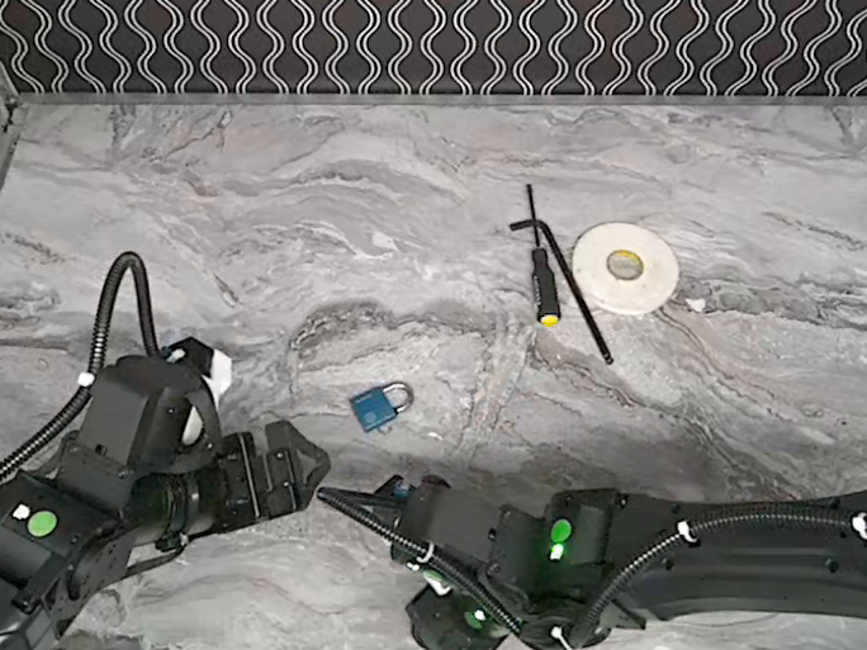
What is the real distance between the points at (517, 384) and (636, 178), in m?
0.324
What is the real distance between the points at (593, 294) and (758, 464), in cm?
23.4
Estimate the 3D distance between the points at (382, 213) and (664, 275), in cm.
32.9
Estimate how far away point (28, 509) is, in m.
0.547
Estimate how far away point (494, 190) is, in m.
1.134
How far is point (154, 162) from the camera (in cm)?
115.8
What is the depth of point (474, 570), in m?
0.615
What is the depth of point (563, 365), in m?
0.990
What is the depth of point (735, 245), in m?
1.090
